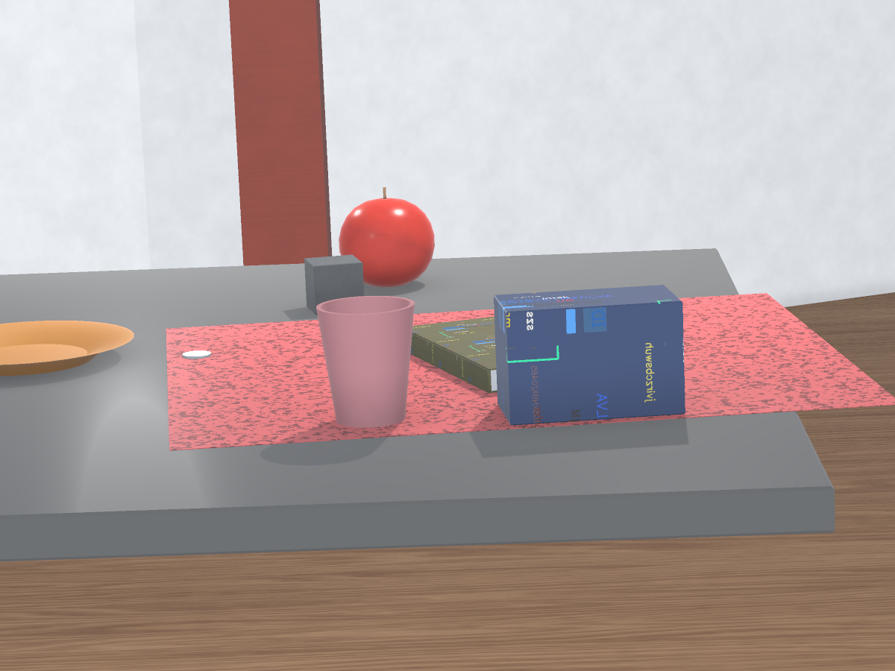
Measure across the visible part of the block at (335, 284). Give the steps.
Actual span ≈ 4.8 cm
Edge pixels: (306, 287), (363, 282)
Span in the image = √((363 − 306)² + (287 − 282)²) = 57 px
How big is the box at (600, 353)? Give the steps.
Actual span ≈ 12.9 cm
Edge pixels: (495, 360), (683, 349)
Span in the image = √((683 − 495)² + (360 − 349)²) = 188 px
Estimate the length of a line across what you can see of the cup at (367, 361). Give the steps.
Actual span ≈ 5.6 cm
Edge pixels: (326, 361), (409, 361)
Span in the image = 409 − 326 = 83 px
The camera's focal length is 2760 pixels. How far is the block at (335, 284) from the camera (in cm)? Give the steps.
Distance from the camera = focal length × actual span ÷ span in the image = 2760 × 4.8 ÷ 57 = 232.4 cm
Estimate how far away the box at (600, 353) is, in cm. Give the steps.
Distance from the camera = focal length × actual span ÷ span in the image = 2760 × 12.9 ÷ 188 = 189.4 cm
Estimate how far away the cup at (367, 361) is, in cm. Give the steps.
Distance from the camera = focal length × actual span ÷ span in the image = 2760 × 5.6 ÷ 83 = 186.2 cm
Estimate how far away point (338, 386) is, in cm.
188.5
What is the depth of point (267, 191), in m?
4.147
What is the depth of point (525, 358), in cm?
186.6
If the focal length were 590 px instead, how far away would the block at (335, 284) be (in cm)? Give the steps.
Distance from the camera = focal length × actual span ÷ span in the image = 590 × 4.8 ÷ 57 = 49.7 cm
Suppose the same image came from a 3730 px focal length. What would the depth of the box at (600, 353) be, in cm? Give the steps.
Distance from the camera = focal length × actual span ÷ span in the image = 3730 × 12.9 ÷ 188 = 255.9 cm
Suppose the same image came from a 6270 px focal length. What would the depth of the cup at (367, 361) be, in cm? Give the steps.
Distance from the camera = focal length × actual span ÷ span in the image = 6270 × 5.6 ÷ 83 = 423.0 cm
